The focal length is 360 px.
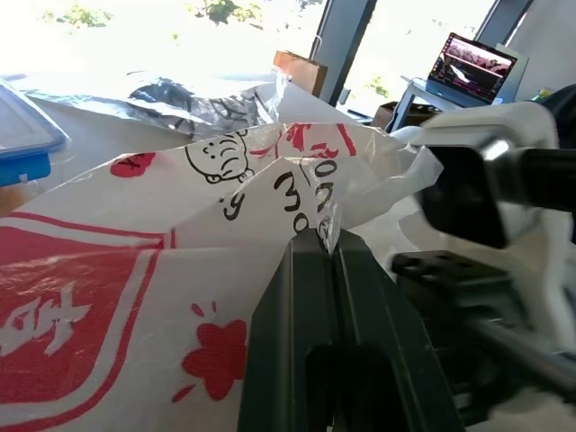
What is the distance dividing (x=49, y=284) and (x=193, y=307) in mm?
42

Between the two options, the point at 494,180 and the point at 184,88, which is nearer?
the point at 494,180

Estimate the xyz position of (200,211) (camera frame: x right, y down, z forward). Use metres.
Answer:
(-0.029, -0.002, 0.116)

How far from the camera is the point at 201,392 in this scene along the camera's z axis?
8.5cm

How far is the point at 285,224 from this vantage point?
0.105 meters

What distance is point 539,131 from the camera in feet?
0.360

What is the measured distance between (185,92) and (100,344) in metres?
0.472

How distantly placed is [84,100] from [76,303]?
17.11 inches

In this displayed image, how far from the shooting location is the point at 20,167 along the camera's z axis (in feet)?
0.815

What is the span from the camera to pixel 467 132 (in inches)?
4.55

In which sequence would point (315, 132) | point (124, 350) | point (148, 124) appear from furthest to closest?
point (148, 124) > point (315, 132) > point (124, 350)

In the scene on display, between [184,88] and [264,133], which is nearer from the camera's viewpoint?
[264,133]

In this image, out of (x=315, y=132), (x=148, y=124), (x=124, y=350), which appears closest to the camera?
(x=124, y=350)

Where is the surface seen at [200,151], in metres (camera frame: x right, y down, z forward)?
(-0.034, -0.025, 0.136)

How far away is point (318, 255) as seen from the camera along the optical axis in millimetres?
75

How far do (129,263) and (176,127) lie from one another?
15.24 inches

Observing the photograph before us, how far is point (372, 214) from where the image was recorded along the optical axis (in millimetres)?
108

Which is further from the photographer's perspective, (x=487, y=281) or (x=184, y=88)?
(x=184, y=88)

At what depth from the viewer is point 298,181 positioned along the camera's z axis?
0.368ft

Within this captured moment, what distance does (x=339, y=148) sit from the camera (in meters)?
0.117

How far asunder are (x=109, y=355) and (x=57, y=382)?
13 mm

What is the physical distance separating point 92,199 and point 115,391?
0.068 meters

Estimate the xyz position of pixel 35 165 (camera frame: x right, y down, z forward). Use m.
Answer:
(-0.184, -0.038, 0.256)
